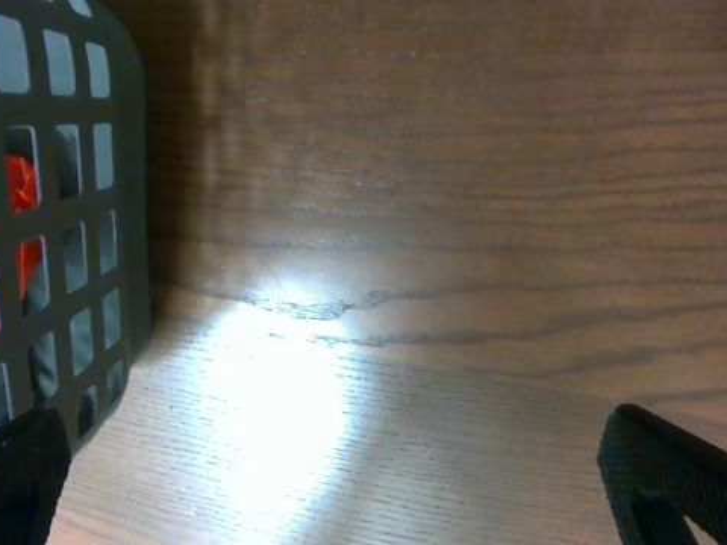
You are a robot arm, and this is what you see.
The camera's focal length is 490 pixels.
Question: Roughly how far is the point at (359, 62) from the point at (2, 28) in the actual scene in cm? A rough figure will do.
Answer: 13 centimetres

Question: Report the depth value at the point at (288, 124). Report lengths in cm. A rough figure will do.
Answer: 23 centimetres

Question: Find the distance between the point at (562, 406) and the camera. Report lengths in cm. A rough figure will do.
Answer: 25 centimetres

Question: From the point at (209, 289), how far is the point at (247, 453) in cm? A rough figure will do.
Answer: 10 centimetres

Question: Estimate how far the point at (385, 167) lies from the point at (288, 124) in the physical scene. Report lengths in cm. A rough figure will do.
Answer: 5 centimetres

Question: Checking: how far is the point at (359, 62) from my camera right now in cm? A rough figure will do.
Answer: 21 centimetres

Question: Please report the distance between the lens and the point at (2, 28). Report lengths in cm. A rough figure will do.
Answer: 14 centimetres

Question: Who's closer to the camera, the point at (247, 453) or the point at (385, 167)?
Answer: the point at (385, 167)

